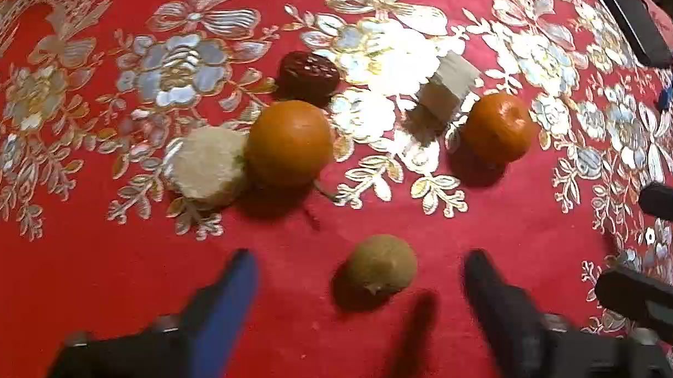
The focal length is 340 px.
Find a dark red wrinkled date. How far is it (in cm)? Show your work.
Location: (309, 76)
Edges: (277, 71), (339, 83)
Apparent size = √((339 - 277)² + (83 - 71)²) = 63 px
Real size ≈ 2.8 cm
Depth = focal length · real size / apparent size = 340 · 2.8 / 63 = 15.1 cm
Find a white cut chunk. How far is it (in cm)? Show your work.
Location: (447, 92)
Edges: (432, 76), (464, 99)
Apparent size = √((464 - 432)² + (99 - 76)²) = 39 px
Real size ≈ 1.7 cm
Depth = focal length · real size / apparent size = 340 · 1.7 / 39 = 14.8 cm
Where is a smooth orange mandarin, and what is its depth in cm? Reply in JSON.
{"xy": [290, 142], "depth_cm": 11.5}
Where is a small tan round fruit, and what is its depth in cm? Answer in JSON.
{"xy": [376, 270], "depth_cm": 11.4}
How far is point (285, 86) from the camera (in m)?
0.15
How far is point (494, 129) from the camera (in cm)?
13.5
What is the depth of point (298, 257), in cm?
13.2
